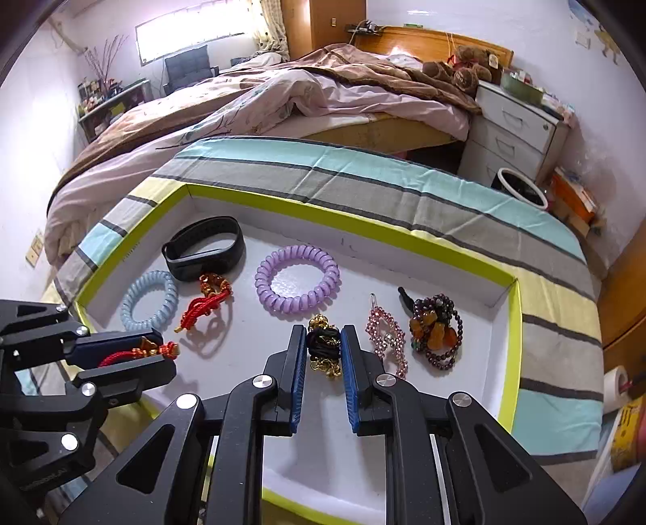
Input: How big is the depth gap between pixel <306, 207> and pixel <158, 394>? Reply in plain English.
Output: Approximately 2.0 inches.
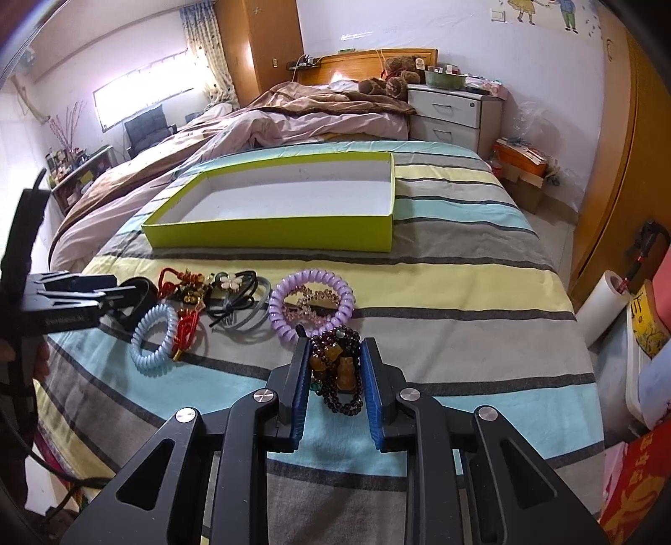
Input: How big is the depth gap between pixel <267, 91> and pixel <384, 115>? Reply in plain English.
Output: Approximately 30.6 inches.
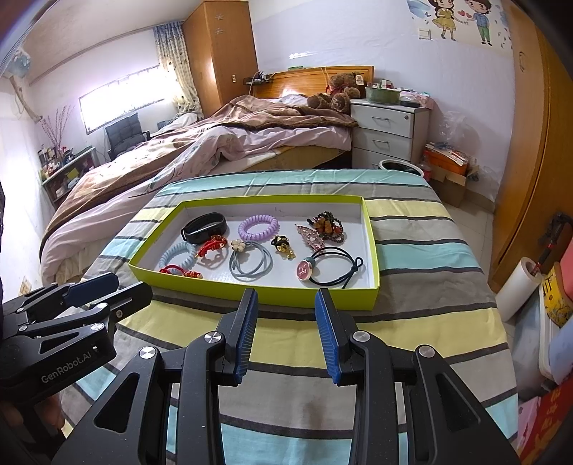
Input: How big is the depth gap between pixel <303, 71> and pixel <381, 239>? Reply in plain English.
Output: Approximately 51.4 inches.
